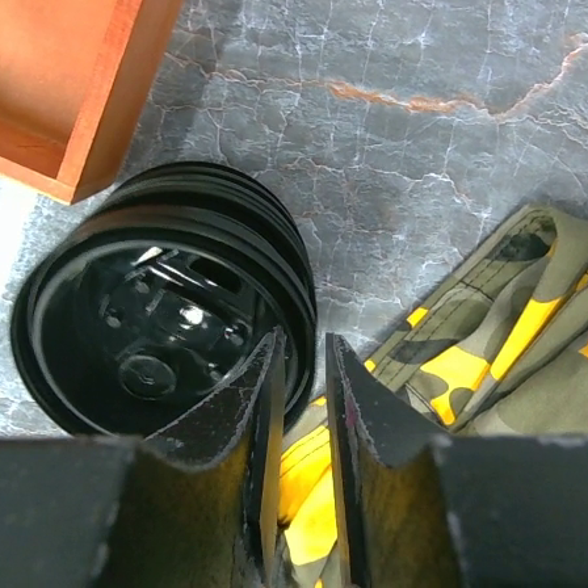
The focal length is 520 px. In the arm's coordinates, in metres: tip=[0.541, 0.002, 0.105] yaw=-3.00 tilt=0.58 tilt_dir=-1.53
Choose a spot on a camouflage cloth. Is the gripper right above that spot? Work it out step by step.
Camouflage cloth: at (574, 326)
Where the gripper would land: (302, 332)
Error right in the picture ≈ 0.117 m
Error up in the picture ≈ -0.021 m
Picture right, in the arm's axes = (cos(yaw), sin(yaw)) = (cos(-3.00), sin(-3.00)) = (-0.990, -0.141)
Picture up, in the arm's axes = (-sin(yaw), cos(yaw)) = (0.141, -0.990)
Move = error right × picture right + error up × picture up = 0.117 × (-0.990, -0.141) + (-0.021) × (0.141, -0.990) = (-0.119, 0.004) m
Goal = tip + move = (0.541, 0.002) + (-0.119, 0.004) = (0.422, 0.006) m
Distance to move = √((-0.119)² + 0.004²) = 0.119 m
Lined up (within 0.02 m)? 0.119 ≥ 0.02, so no
